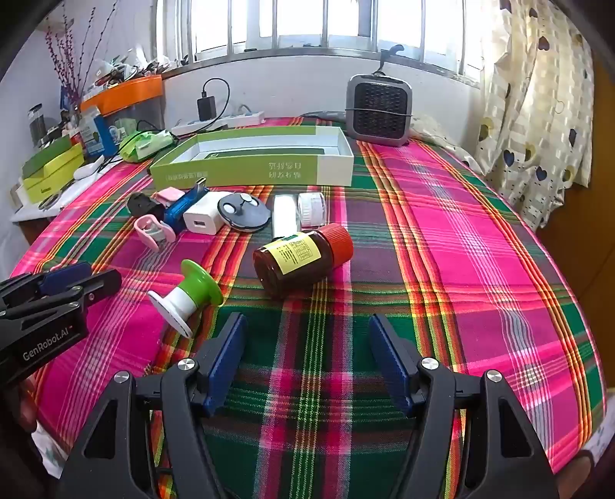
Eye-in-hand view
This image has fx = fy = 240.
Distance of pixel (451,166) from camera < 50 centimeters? yes
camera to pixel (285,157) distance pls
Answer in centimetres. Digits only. 22.5
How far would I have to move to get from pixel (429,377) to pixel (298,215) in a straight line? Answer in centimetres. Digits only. 15.3
